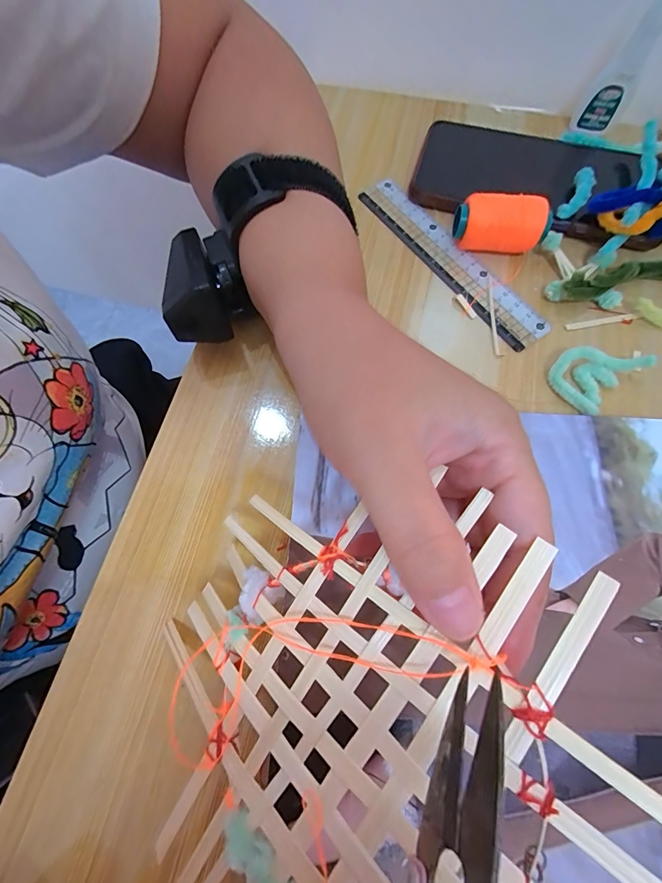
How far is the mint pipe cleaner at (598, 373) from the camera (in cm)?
19.8
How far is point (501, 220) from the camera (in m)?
0.210
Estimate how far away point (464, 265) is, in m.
0.232
